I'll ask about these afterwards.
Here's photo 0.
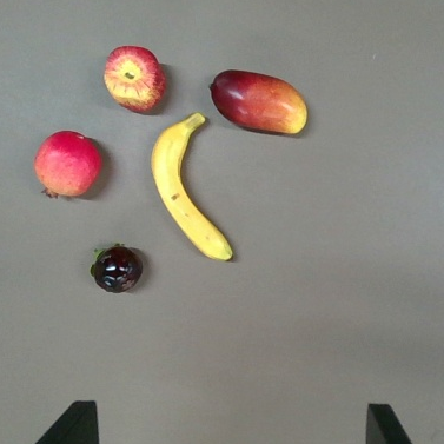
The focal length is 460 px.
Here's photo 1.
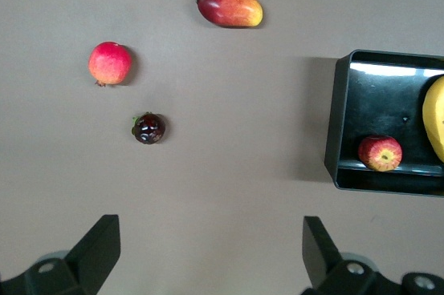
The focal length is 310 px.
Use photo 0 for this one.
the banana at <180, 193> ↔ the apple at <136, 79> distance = 142 mm
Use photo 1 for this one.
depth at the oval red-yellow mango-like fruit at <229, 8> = 552 mm
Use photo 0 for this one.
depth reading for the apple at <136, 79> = 528 mm
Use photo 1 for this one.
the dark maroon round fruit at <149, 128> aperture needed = 59 mm
